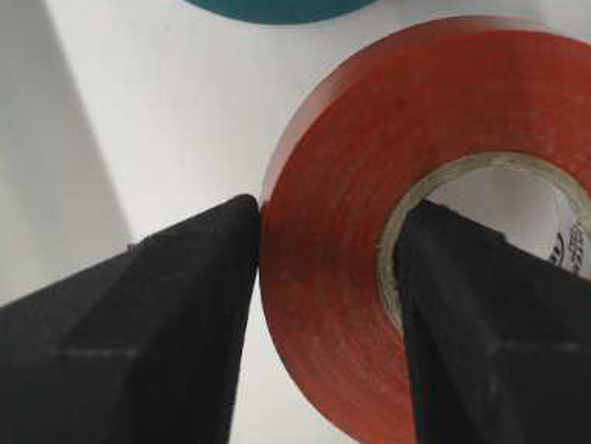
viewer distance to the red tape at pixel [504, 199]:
18.5 cm
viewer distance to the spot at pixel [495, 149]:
13.9 cm
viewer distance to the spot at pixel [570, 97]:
13.8 cm
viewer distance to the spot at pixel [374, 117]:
13.7 cm
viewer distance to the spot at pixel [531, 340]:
9.3 cm
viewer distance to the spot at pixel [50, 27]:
19.5 cm
